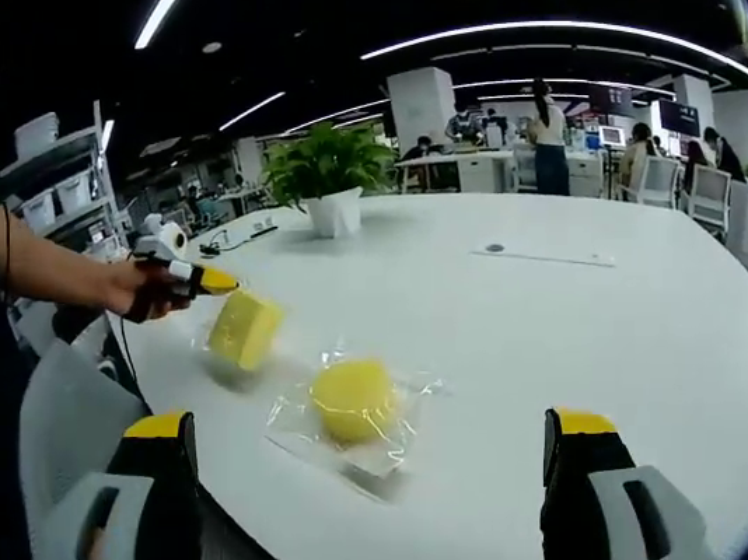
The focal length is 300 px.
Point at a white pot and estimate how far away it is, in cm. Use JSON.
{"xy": [335, 213], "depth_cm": 78.1}
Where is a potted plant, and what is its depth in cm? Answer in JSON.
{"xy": [322, 171], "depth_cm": 67.1}
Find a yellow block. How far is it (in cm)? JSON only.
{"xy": [243, 333], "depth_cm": 33.5}
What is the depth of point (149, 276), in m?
0.331
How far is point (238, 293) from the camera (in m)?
0.358
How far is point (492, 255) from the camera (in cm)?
53.5
